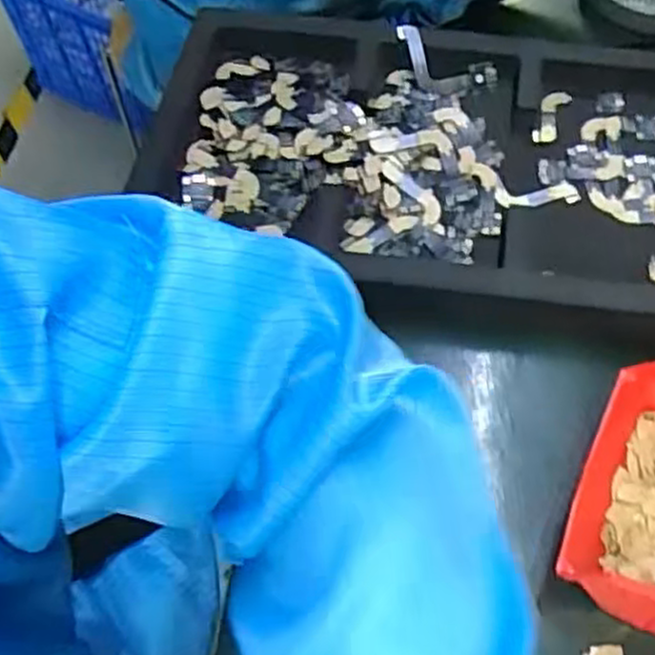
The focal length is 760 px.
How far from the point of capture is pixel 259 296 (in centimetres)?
26.2

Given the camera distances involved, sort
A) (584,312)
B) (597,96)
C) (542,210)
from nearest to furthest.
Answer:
(584,312) < (542,210) < (597,96)

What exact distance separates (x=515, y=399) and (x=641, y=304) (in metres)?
0.091

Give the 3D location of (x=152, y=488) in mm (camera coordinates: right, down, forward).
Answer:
(-56, 53, 255)

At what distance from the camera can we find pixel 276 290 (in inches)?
10.50

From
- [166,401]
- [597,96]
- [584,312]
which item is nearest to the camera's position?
[166,401]

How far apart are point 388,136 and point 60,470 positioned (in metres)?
0.351

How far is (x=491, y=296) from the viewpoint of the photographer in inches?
16.96

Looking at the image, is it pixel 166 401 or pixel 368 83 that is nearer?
pixel 166 401

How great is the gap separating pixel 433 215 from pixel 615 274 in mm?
121

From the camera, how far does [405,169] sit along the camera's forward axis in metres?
0.506

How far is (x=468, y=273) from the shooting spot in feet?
1.450

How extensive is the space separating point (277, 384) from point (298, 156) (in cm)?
28.7

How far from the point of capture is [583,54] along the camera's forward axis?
53.5 cm

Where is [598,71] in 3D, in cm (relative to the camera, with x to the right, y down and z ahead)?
(19.7, -18.6, 53.4)

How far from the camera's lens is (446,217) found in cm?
48.8

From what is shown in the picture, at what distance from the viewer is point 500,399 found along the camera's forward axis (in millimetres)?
430

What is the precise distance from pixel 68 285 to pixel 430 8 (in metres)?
0.438

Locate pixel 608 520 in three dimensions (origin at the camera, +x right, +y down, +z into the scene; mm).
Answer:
(147, 100, 381)

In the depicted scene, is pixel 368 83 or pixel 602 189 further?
pixel 368 83

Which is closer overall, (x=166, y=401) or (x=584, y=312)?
(x=166, y=401)

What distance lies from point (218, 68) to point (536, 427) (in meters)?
0.345

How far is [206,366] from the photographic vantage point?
249 millimetres
